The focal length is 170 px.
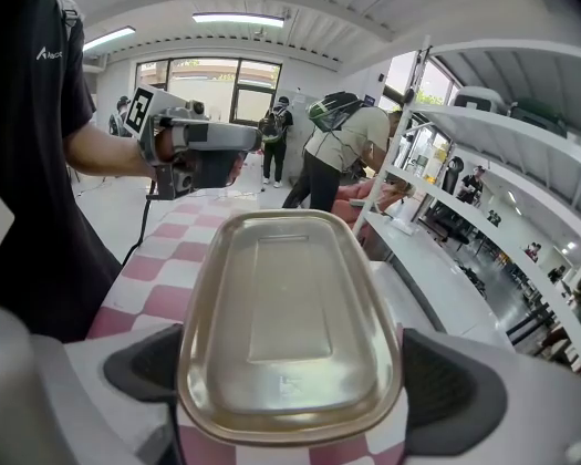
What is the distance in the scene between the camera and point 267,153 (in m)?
3.383

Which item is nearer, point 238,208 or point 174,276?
point 174,276

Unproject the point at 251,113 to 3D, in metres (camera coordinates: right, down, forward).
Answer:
(-1.023, -3.220, 3.969)

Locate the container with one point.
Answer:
[284, 309]

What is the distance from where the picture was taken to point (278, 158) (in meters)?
3.404

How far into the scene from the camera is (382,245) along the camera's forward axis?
1.861 metres

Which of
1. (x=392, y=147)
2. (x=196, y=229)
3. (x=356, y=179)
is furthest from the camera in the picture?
(x=356, y=179)

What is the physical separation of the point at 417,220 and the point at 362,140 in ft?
3.211

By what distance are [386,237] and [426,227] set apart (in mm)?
909

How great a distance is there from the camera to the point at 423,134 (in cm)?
432.1

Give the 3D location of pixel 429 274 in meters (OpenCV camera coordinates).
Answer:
(0.834, 0.232, 0.808)

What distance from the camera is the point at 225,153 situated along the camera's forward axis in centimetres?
19.6

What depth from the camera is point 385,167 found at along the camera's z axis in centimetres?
107.2

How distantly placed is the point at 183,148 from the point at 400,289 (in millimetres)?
1788

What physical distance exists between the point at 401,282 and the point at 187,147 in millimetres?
1872

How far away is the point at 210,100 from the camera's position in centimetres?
336.8

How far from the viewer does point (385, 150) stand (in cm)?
116.0

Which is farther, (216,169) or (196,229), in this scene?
(196,229)
